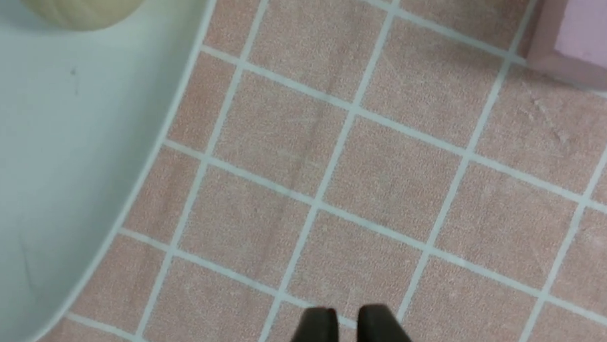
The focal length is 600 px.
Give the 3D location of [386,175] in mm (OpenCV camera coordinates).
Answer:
(33, 2, 242)

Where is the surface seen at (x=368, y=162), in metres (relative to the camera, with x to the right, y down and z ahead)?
(0.026, -0.003, 0.242)

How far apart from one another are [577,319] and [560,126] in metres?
0.077

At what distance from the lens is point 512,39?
236 mm

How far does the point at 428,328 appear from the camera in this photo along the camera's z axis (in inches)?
9.52

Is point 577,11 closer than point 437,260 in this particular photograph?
Yes

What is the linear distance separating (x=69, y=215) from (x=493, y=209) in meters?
0.169

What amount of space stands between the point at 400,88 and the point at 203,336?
130 mm

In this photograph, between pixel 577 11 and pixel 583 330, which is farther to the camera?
pixel 583 330

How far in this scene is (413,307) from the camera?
0.795 feet

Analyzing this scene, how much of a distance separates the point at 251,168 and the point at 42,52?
94 mm

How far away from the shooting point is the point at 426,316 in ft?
0.793

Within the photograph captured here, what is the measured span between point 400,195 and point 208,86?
89 millimetres

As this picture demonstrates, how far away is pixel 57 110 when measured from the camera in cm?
24.6

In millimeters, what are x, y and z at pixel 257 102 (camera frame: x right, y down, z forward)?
(-19, -27, 246)

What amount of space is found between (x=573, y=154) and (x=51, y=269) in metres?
0.212

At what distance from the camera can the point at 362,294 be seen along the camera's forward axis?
0.800 ft

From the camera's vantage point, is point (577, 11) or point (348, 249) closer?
point (577, 11)

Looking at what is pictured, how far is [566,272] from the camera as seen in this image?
0.776 feet

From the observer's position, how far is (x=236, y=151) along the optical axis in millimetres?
247

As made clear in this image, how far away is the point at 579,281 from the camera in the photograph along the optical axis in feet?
0.775
